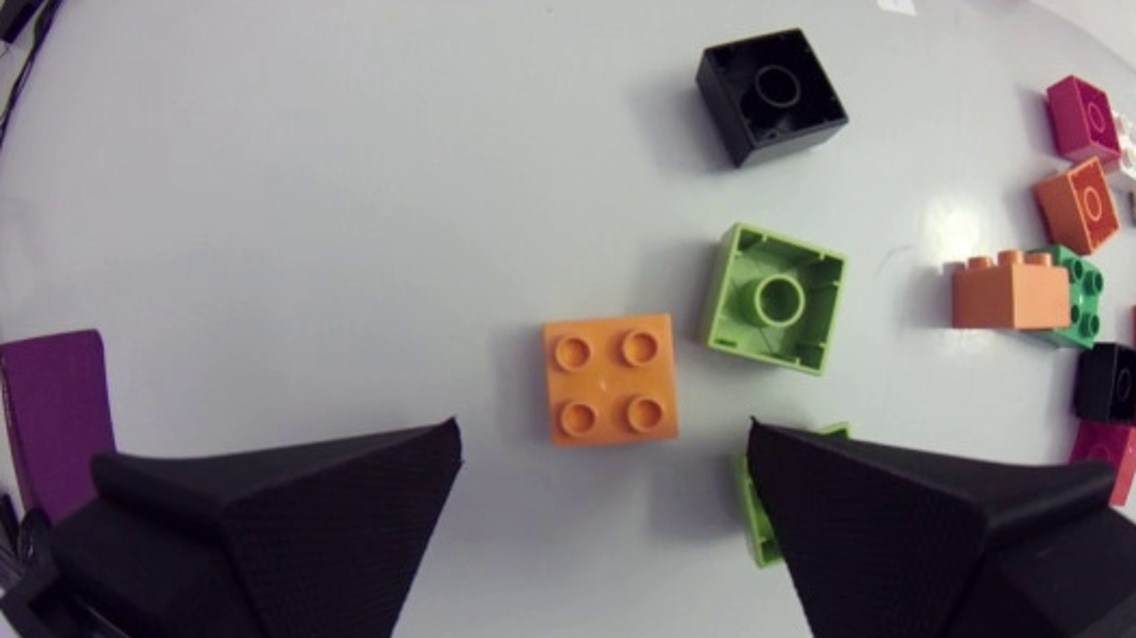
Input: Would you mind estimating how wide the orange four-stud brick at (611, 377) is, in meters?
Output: 0.031 m.
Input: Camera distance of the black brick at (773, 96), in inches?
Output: 4.9 in.
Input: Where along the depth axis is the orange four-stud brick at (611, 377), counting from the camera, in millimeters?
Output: 117 mm.
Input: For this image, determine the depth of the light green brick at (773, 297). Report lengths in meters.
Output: 0.122 m.
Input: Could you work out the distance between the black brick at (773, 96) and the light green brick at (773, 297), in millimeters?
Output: 58 mm.
